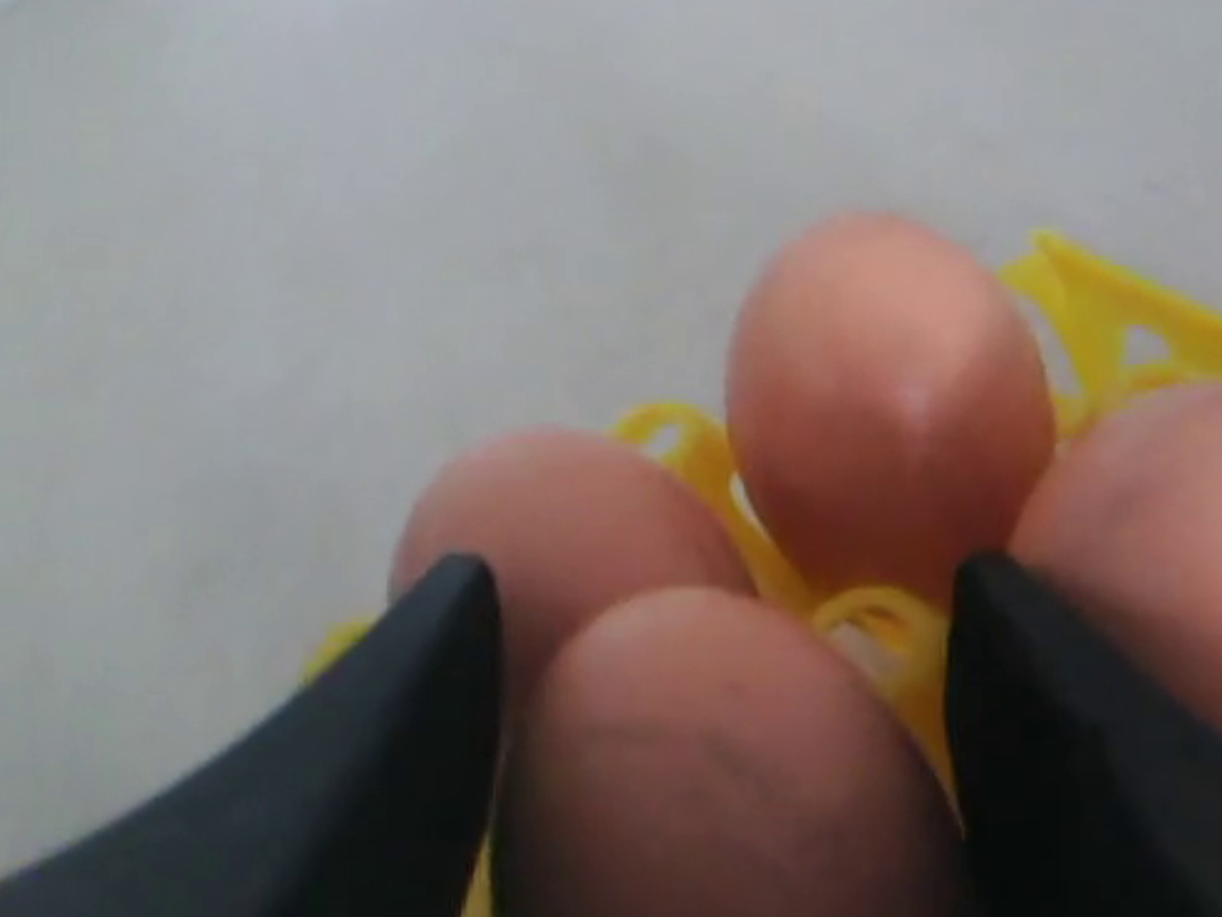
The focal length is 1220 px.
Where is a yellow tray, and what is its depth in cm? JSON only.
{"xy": [1104, 313], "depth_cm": 23.7}
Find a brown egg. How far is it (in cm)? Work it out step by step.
Location: (888, 402)
Opposite edges: (768, 530), (998, 280)
Size in the image = sqrt((998 - 768)^2 + (530 - 280)^2) = 340 px
Actual size: about 4.1 cm
Depth = focal length * actual size / size in the image = 1220 * 4.1 / 340 = 14.7 cm
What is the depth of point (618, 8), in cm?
39.8
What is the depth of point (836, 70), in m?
0.333
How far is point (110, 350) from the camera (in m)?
0.330
